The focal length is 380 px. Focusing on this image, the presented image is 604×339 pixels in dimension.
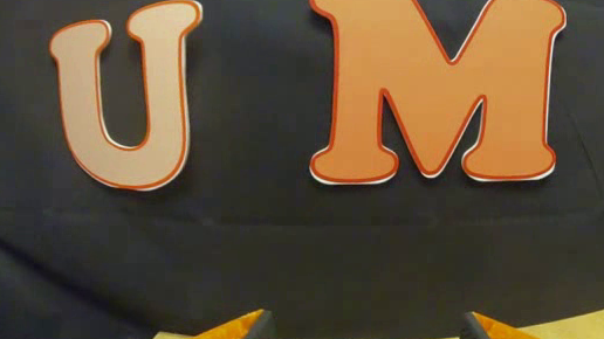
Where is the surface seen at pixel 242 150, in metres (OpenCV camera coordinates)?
(-0.080, -0.029, 0.499)

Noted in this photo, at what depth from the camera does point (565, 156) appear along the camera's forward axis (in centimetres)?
46.1

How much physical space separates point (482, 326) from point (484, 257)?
0.450 metres

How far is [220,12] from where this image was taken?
448 millimetres

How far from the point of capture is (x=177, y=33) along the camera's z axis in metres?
0.472

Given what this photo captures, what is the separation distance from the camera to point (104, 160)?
21.41 inches

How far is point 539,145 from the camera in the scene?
458 mm

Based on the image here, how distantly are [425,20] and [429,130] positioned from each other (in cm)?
16.7

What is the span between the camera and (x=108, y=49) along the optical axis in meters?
0.496

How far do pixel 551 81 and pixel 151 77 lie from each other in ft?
1.889

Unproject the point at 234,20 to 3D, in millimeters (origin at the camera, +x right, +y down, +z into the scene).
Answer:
(-94, -217, 447)

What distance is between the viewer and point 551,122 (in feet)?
1.486

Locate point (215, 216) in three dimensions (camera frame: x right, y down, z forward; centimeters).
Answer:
(-12.8, 7.8, 53.9)

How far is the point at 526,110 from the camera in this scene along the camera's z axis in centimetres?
45.0

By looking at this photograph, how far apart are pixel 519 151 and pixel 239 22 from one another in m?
0.432

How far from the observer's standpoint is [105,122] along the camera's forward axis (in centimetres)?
52.7

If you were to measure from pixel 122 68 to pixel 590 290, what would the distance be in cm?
91.2

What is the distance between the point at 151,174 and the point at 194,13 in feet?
0.887
